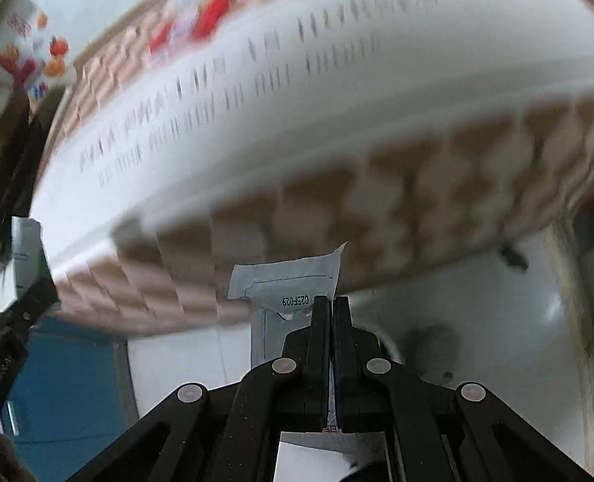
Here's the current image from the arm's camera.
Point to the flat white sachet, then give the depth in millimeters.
(282, 287), 138 mm
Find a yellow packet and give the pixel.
Not in this picture.
